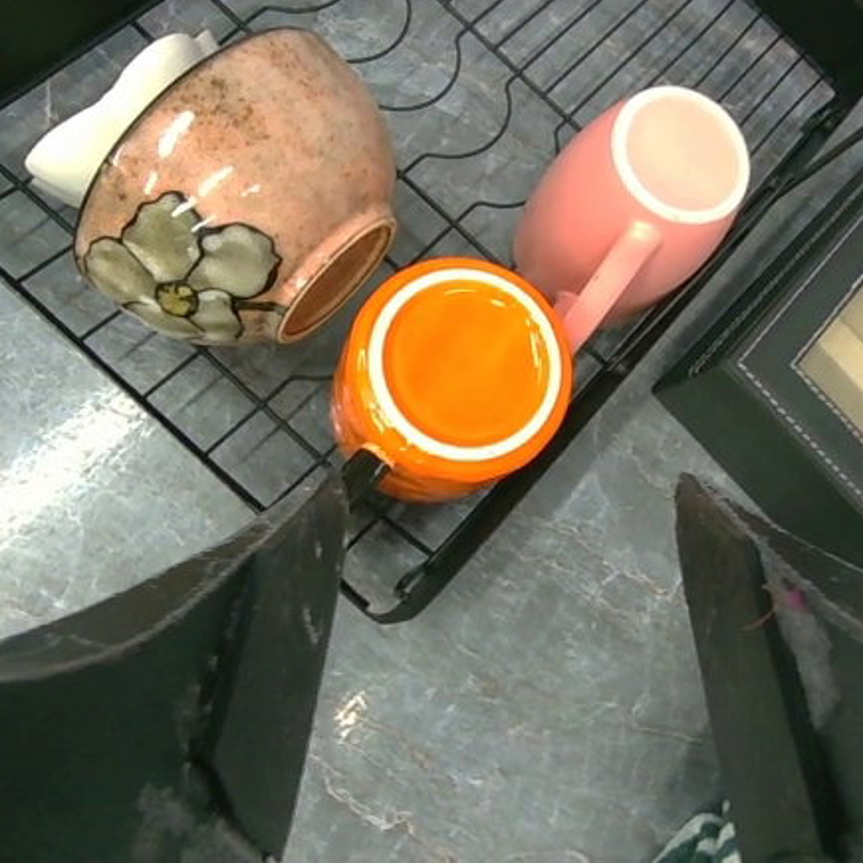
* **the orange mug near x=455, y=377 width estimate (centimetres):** 8.1
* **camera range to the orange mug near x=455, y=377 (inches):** 10.9
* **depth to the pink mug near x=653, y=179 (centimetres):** 29.2
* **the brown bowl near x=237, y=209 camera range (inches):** 9.7
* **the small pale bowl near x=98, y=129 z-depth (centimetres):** 28.8
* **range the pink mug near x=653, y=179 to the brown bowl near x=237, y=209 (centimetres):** 14.9
